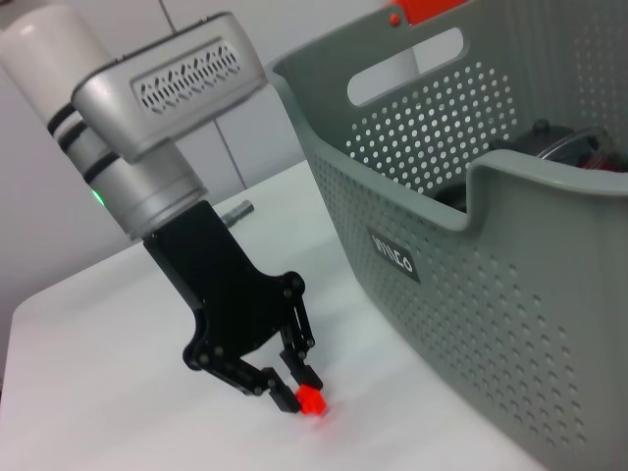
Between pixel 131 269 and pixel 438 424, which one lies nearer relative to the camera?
pixel 438 424

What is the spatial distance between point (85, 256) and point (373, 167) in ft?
1.397

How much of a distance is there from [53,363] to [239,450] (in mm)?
269

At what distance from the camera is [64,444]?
18.30 inches

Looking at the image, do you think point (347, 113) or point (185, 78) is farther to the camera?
point (347, 113)

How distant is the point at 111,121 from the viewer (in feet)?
0.867

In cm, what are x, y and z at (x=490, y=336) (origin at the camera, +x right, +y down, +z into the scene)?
(7.9, 4.5, 27.6)

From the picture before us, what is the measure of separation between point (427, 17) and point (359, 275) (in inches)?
8.23

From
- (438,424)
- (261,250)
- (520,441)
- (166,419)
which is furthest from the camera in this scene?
(261,250)

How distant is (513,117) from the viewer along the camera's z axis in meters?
0.531

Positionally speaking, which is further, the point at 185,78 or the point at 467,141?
the point at 467,141

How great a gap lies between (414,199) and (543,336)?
0.078 m

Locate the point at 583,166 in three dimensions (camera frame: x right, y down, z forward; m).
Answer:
(0.170, -0.046, 0.387)

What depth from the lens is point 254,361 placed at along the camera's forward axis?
0.467 meters

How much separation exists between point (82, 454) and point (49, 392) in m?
0.109

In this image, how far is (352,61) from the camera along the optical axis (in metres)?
0.461

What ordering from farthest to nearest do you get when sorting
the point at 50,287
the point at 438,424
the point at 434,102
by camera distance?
the point at 50,287, the point at 434,102, the point at 438,424

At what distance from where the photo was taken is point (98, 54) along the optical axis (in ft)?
1.002

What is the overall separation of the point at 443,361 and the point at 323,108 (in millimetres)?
218

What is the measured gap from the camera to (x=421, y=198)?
10.32 inches

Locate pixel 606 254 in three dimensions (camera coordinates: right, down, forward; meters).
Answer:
(0.085, 0.005, 0.178)

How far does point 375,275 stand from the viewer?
1.319 feet

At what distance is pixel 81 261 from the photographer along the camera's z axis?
0.750 metres
